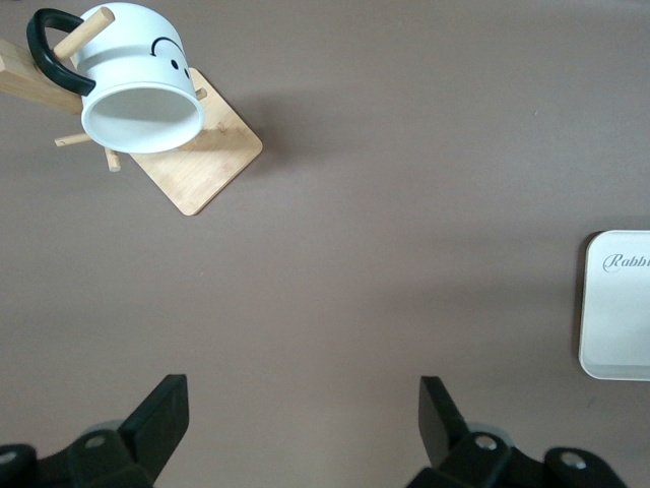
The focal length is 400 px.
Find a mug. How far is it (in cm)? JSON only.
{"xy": [143, 109], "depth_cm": 34.8}
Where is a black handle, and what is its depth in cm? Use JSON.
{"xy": [48, 17], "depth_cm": 28.8}
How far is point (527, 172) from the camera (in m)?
0.564
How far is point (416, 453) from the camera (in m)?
0.618
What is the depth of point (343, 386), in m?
0.614
